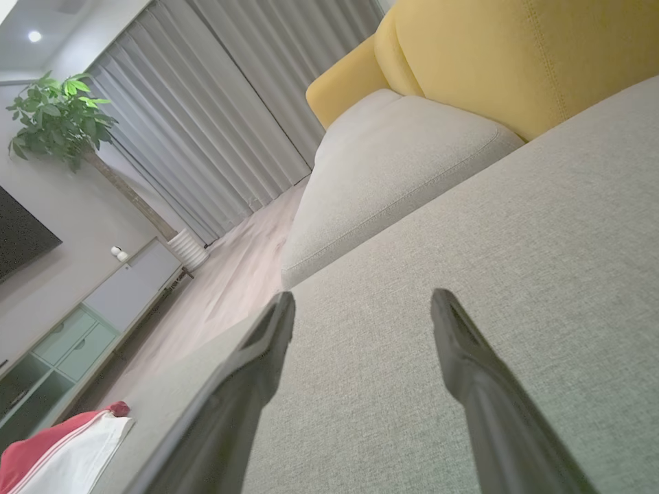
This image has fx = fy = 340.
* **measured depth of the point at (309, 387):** 28 centimetres
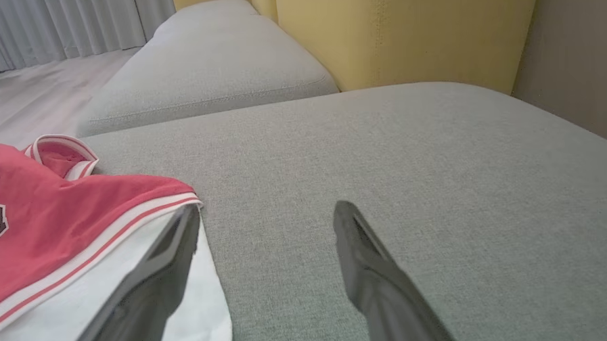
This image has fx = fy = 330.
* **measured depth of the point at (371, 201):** 26 centimetres
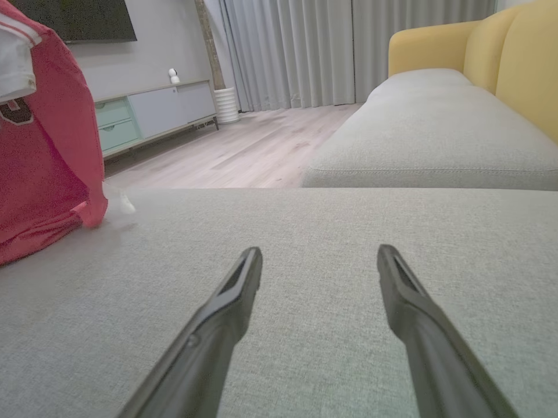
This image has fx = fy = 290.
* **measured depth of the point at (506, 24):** 118 centimetres
